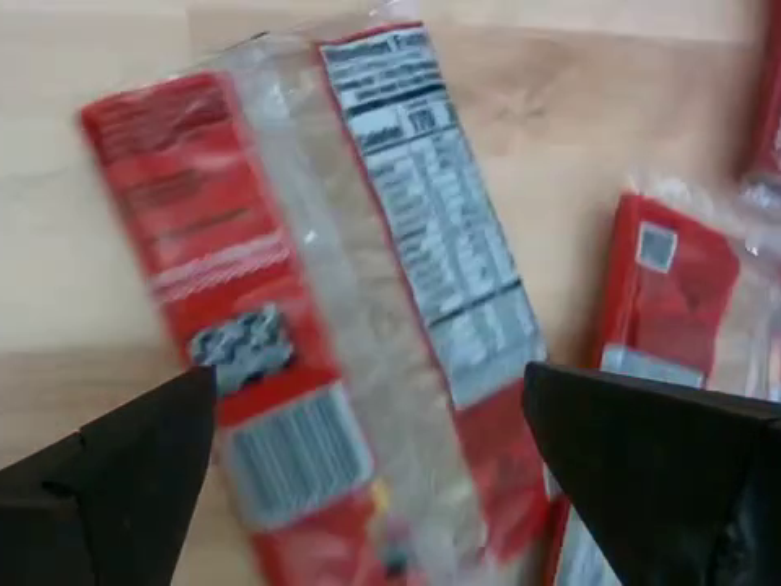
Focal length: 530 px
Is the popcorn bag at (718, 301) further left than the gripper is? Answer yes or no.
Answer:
No.
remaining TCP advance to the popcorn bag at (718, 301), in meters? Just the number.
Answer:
0.075
